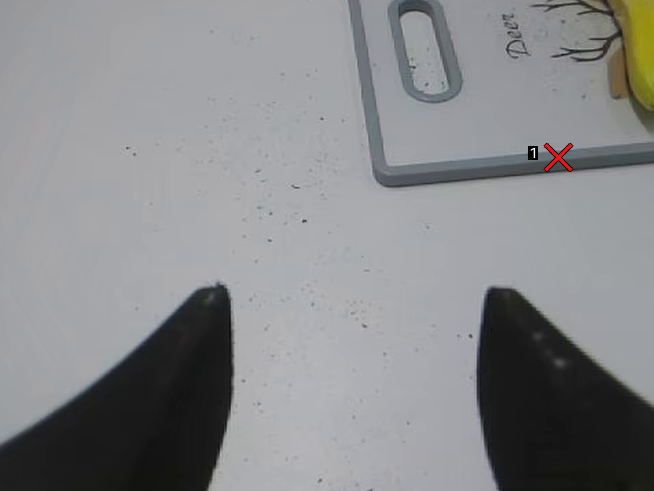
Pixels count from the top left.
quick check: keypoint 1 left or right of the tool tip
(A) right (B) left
A
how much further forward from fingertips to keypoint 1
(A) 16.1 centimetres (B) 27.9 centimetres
B
